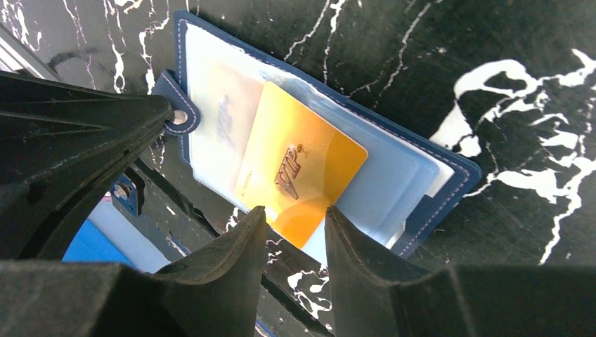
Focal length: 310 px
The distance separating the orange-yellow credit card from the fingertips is 2.5 cm.
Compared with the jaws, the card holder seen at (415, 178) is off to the right.
